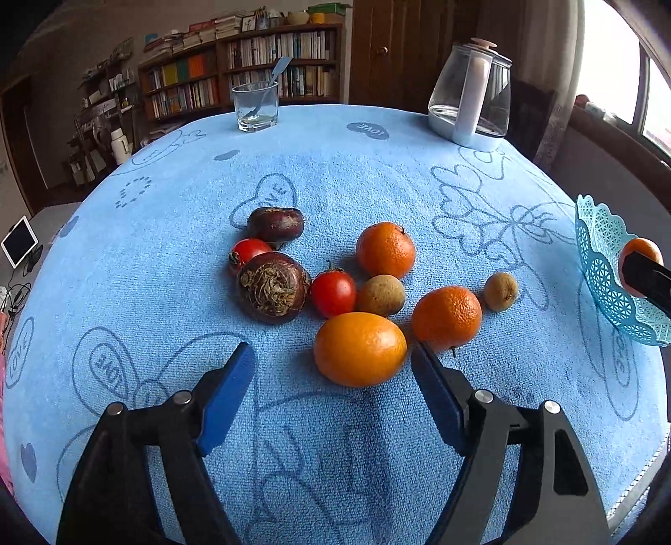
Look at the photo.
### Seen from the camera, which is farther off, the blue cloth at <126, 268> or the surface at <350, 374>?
the blue cloth at <126, 268>

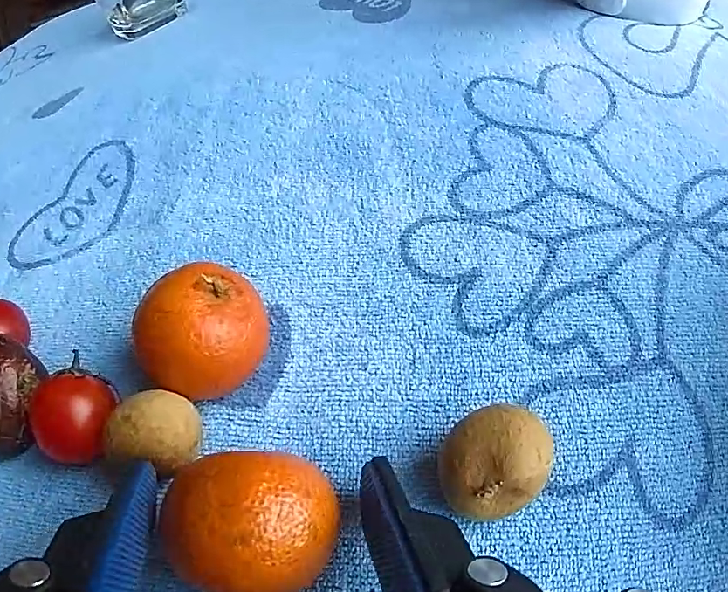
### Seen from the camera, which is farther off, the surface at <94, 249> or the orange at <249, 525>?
the surface at <94, 249>

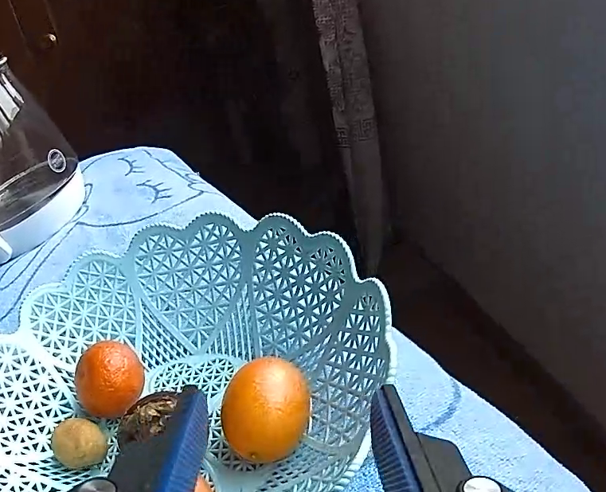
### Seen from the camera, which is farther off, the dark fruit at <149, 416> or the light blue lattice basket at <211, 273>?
the light blue lattice basket

